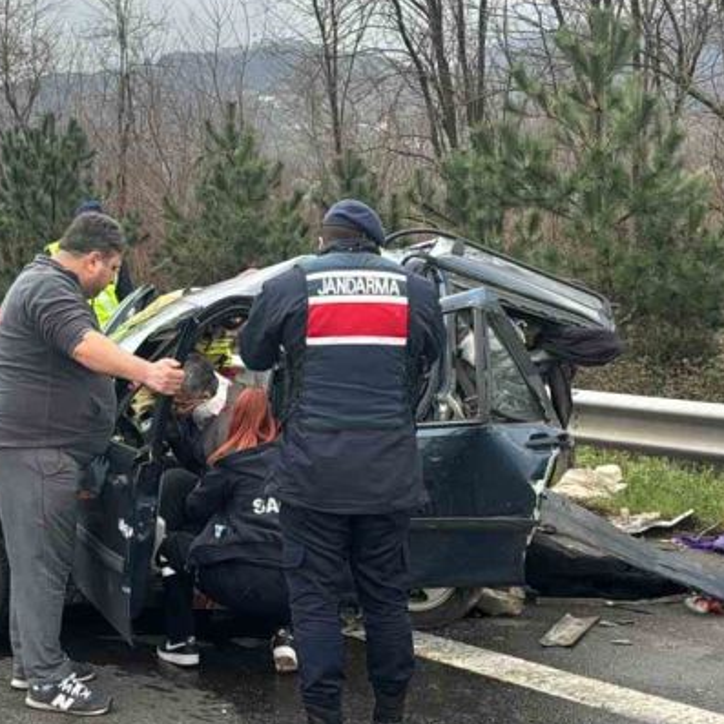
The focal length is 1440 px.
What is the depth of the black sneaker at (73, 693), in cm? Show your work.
Edge pixels: (25, 691), (111, 703)
Physical size across the view ≈ 29.6 cm
Size in the image = sqrt((111 - 25)^2 + (703 - 691)^2) = 87 px
Distance from the camera = focal length * physical size / size in the image = 1440 * 29.6 / 87 = 489.9 cm
